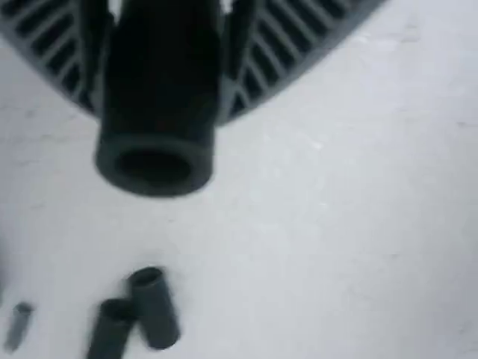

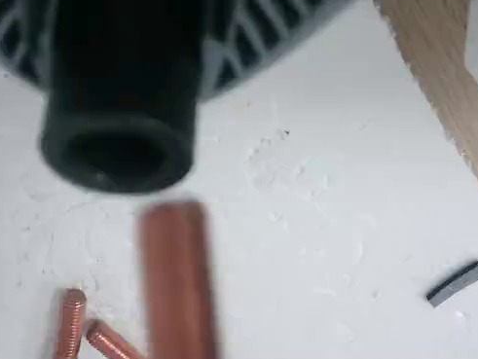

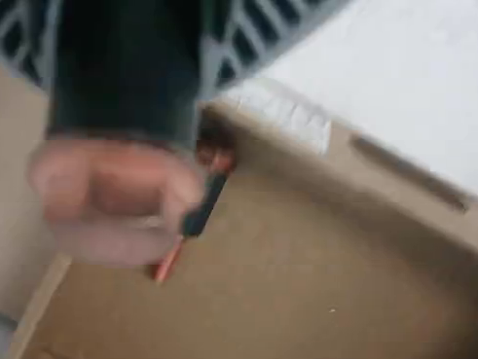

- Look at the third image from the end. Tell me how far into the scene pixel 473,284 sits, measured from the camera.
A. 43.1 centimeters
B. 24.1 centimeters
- B
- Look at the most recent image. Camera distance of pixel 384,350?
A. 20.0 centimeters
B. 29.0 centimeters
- B
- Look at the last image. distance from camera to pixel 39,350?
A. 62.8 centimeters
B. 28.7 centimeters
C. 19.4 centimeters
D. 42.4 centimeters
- B
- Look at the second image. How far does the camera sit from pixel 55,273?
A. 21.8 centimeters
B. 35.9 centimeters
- A
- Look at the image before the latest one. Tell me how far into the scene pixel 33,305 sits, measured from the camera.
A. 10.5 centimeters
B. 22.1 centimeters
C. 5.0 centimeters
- B
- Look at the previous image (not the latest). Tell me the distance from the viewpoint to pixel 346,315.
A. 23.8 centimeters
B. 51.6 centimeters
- A
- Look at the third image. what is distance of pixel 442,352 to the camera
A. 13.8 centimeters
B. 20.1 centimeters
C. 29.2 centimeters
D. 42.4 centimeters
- C
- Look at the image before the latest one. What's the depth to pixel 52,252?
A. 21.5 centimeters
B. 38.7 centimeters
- A
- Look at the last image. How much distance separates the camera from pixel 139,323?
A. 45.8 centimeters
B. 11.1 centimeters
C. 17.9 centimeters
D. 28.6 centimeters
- D
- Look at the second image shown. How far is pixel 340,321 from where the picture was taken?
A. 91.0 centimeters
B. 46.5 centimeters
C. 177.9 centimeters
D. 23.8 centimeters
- D
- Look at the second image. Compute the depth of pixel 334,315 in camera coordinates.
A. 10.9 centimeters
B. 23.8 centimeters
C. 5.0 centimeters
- B
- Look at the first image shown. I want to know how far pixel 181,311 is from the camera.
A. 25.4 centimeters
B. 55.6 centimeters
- A
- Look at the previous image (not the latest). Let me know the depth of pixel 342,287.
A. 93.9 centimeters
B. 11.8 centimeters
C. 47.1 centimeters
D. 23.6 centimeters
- D
